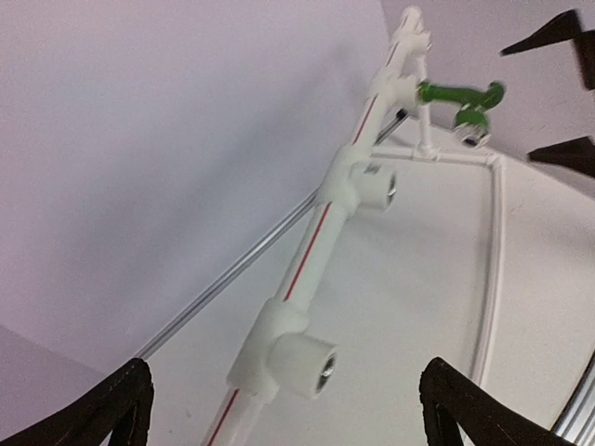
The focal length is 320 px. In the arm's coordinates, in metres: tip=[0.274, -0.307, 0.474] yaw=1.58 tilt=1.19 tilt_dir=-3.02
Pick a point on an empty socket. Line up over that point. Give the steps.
Empty socket: pixel (302, 367)
Where the gripper would land: (375, 431)
Gap right in the picture ≈ -0.016 m
Gap up in the picture ≈ 0.024 m
Picture right, in the arm's axes = (cos(yaw), sin(yaw)) = (cos(1.58), sin(1.58)) = (-0.009, 1.000)
Picture up, in the arm's axes = (-sin(yaw), cos(yaw)) = (-1.000, -0.009)
Move = gap right × picture right + gap up × picture up = -0.016 × (-0.009, 1.000) + 0.024 × (-1.000, -0.009) = (-0.024, -0.016) m
Goal = tip + move = (0.274, -0.307) + (-0.024, -0.016) = (0.250, -0.323) m
Distance to move = √((-0.024)² + (-0.016)²) = 0.029 m
Lined up already (within 0.02 m)? 0.029 ≥ 0.02, so no
